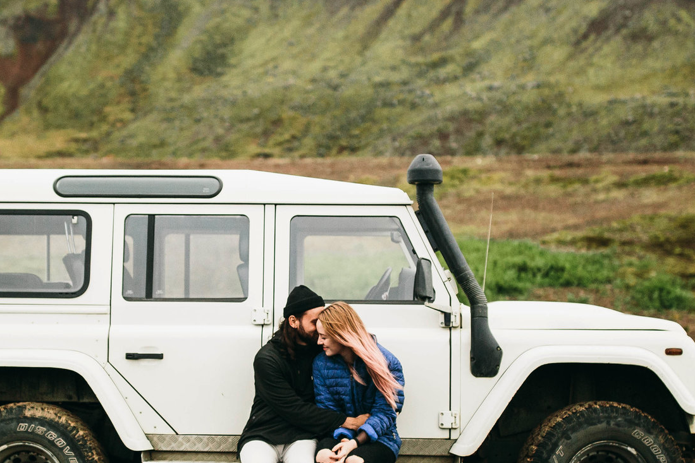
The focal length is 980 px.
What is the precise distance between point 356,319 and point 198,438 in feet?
4.17

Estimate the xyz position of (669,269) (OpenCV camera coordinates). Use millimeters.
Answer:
(8115, 975, 25321)

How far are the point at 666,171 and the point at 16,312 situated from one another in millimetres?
38373

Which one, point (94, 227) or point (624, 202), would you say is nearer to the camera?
point (94, 227)

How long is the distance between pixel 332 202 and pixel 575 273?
19.0 m

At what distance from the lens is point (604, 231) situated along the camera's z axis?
30203 millimetres

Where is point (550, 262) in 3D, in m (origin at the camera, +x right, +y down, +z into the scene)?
(5.05, 0.79, 24.84)

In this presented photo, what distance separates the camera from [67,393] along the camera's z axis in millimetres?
6109

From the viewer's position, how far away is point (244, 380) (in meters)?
5.95

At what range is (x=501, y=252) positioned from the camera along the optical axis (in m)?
26.3

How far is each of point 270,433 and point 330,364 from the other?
528 millimetres

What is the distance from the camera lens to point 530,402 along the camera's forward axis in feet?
21.0

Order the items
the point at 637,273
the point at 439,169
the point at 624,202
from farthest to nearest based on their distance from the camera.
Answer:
the point at 624,202 > the point at 637,273 > the point at 439,169

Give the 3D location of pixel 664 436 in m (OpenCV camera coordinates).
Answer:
(1.91, 1.24, 6.01)

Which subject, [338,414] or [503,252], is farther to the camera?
[503,252]

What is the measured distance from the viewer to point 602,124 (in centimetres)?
7379

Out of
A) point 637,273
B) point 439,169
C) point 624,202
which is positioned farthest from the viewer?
point 624,202

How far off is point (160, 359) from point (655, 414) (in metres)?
3.25

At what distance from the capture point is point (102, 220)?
6036mm

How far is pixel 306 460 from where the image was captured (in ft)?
18.5

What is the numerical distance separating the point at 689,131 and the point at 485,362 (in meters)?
69.1

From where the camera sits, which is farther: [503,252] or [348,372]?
[503,252]

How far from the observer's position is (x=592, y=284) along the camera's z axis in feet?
78.0
